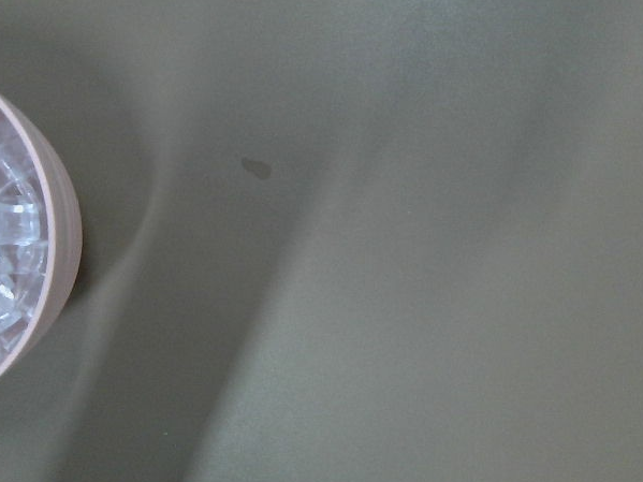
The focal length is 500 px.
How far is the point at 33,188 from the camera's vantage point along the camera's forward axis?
0.290 meters

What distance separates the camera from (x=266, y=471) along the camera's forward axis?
1.137ft

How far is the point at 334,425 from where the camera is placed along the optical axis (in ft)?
1.131

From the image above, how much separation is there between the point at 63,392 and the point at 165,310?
94mm

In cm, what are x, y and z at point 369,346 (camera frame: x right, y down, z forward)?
(3.3, 7.3, 34.3)

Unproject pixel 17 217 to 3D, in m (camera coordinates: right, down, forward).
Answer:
(-0.180, -0.014, 0.291)

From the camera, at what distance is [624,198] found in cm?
33.7

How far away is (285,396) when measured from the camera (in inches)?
13.59

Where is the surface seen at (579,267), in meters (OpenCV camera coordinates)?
(0.175, 0.018, 0.339)

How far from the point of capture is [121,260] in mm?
345

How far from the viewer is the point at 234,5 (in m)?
0.339

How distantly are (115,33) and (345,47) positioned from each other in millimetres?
159

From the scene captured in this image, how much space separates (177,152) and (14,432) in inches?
9.11

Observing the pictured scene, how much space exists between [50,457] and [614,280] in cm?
41.2

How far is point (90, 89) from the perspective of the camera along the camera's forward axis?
13.50 inches

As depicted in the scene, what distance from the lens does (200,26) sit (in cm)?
34.0

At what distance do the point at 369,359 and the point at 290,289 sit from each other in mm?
73

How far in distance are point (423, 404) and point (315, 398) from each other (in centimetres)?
7.5
